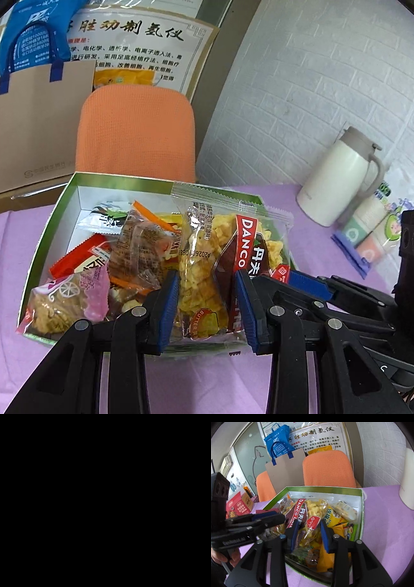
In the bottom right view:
Prompt: Would you say pixel x=345, y=555 sits under 10 cm away from the camera? Write 1 for yes and 0 for no.
Response: 1

Prompt: Could you tell me how far apart pixel x=345, y=555 and pixel x=355, y=472 really are, in cm?
Response: Best guess: 96.5 cm.

Prompt: Is pixel x=355, y=472 nearer to the point the photo was taken from than pixel x=284, y=440? Write 1 for yes and 0 for no.
Response: 0

Prompt: Checking: how far is pixel x=304, y=489 from my camera right now, in cm?
Response: Maybe 26.9 cm.

